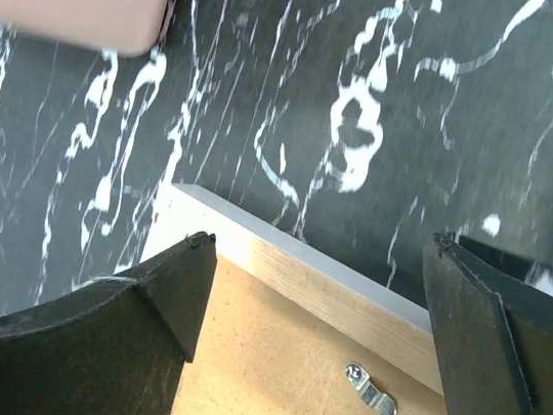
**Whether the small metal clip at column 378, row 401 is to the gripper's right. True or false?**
True

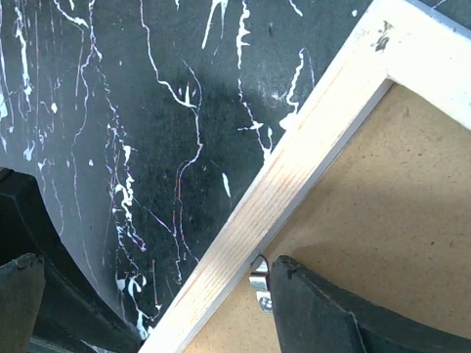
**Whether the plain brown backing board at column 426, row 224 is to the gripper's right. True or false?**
True

